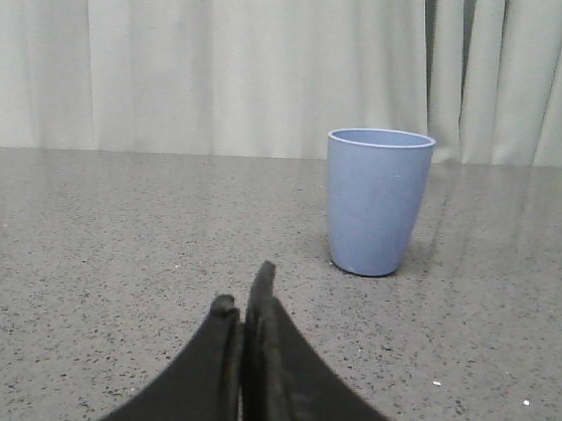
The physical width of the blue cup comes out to 6.8 cm.
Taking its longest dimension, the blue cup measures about 12.0 cm.
